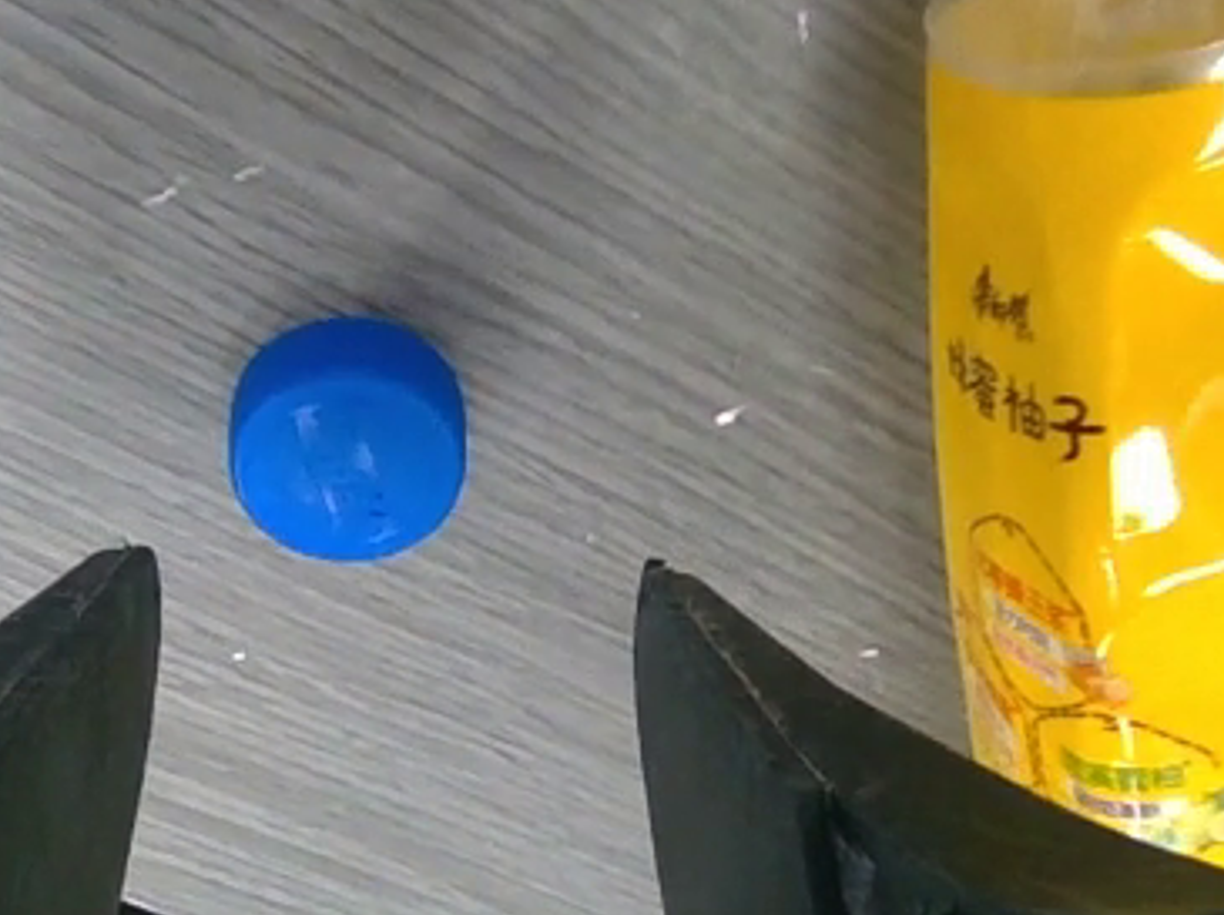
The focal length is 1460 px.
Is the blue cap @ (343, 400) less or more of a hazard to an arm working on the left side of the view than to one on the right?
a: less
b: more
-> b
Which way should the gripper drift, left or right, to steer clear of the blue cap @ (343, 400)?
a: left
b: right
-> b
